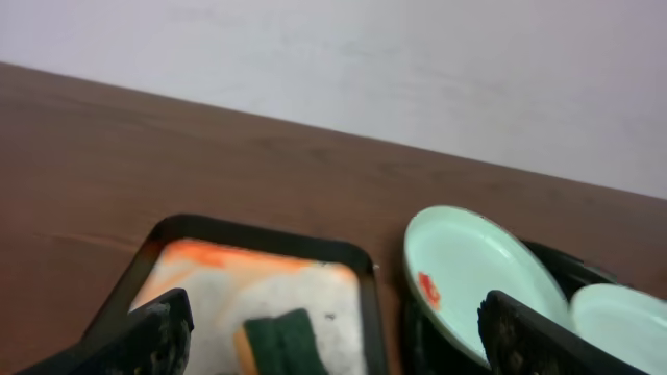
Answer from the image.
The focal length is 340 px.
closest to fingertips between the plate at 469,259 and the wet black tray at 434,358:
the wet black tray
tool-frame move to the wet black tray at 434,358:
right: 0.079 m; down: 0.170 m; forward: 0.112 m
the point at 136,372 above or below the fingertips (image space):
below
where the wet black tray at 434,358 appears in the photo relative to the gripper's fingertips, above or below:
below
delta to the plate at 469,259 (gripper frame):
right: 0.147 m; down: 0.163 m; forward: 0.230 m
